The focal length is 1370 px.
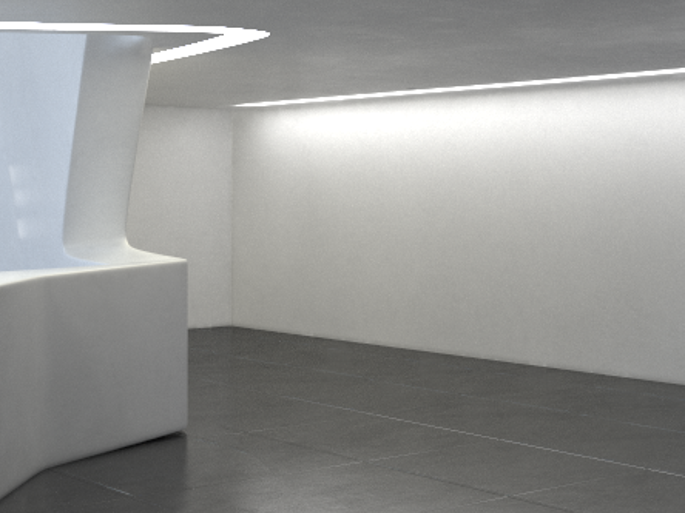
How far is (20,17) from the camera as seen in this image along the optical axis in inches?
421

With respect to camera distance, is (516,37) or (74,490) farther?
(516,37)

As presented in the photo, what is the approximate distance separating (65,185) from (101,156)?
585 millimetres

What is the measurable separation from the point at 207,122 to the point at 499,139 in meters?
6.45

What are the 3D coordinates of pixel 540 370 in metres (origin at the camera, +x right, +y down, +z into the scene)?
(2.66, 1.53, 18.51)

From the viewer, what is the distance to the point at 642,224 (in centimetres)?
1760

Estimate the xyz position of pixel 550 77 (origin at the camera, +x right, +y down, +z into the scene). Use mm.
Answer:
(2620, -2264, 17265)

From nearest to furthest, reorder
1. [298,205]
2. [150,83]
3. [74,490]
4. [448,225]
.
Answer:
[74,490] → [150,83] → [448,225] → [298,205]

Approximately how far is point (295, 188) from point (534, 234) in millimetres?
5288

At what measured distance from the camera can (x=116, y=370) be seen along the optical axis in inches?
498

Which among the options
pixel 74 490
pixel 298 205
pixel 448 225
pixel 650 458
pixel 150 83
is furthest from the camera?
pixel 298 205

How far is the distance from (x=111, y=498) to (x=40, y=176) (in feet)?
20.0

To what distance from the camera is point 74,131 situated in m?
14.5

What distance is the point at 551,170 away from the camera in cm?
1870

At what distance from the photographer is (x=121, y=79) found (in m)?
14.1

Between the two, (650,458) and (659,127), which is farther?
(659,127)

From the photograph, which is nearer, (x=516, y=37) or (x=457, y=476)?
(x=457, y=476)

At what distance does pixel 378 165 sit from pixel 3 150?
6359mm

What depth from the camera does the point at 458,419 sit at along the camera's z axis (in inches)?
571

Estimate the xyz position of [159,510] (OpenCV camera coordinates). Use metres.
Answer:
(-1.38, 1.91, 10.34)

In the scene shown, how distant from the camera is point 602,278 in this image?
1810 centimetres

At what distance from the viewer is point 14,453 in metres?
11.0

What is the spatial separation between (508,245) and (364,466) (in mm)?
7844
